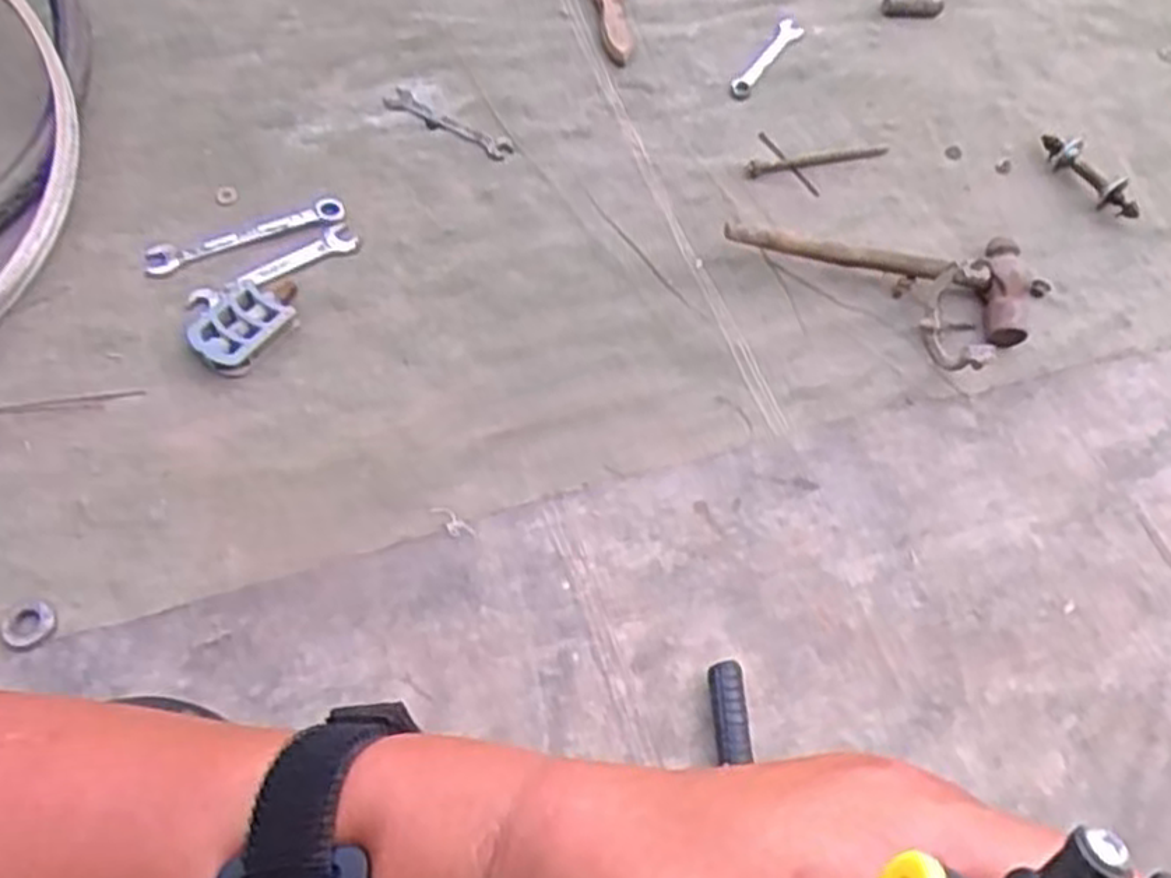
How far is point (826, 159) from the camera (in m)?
1.121
